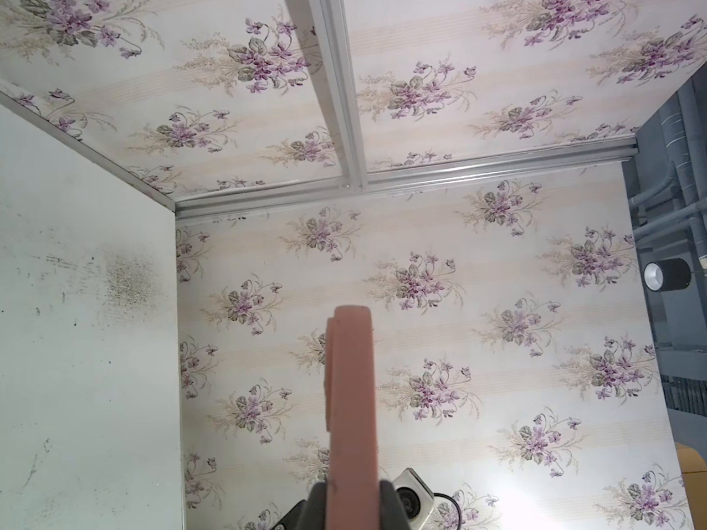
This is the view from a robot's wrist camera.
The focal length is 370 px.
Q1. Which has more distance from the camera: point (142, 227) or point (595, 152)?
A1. point (595, 152)

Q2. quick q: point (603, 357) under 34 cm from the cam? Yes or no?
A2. no

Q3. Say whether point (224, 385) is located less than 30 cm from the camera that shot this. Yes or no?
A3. no

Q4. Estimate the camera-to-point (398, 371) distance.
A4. about 76.6 cm

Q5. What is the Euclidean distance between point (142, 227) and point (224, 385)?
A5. about 34.2 cm

